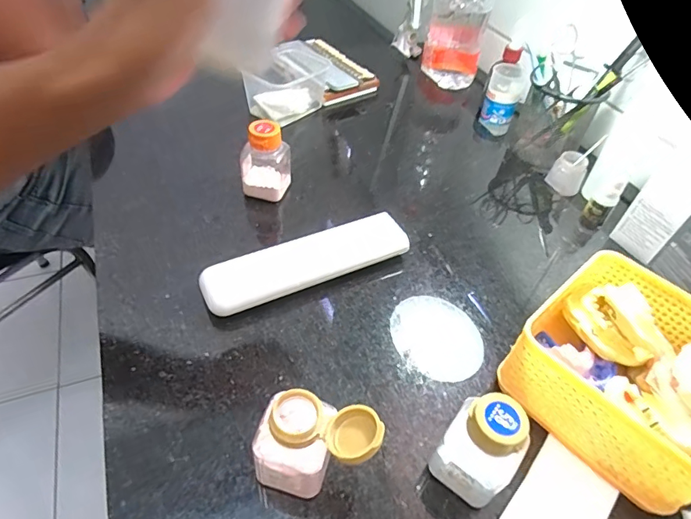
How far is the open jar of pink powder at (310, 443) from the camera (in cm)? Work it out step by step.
Opposite edges: (252, 443), (382, 443)
Physical span ≈ 7.5 cm
Apparent span = 382 − 252 = 130 px
Focal length ≈ 450 px
Depth = focal length × physical span / apparent span = 450 × 7.5 / 130 = 26.0 cm
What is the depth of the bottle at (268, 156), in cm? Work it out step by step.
Opposite edges: (265, 119), (265, 200)
Physical span ≈ 8.1 cm
Apparent span = 200 − 119 = 81 px
Depth = focal length × physical span / apparent span = 450 × 8.1 / 81 = 45.0 cm
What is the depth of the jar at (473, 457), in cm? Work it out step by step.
Opposite edges: (513, 399), (455, 494)
Physical span ≈ 6.4 cm
Apparent span = √((513 − 455)² + (494 − 399)²) = 111 px
Depth = focal length × physical span / apparent span = 450 × 6.4 / 111 = 25.9 cm
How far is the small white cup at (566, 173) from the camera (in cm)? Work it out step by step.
Opposite edges: (580, 153), (557, 192)
Physical span ≈ 5.5 cm
Apparent span = √((580 − 557)² + (192 − 153)²) = 45 px
Depth = focal length × physical span / apparent span = 450 × 5.5 / 45 = 55.0 cm
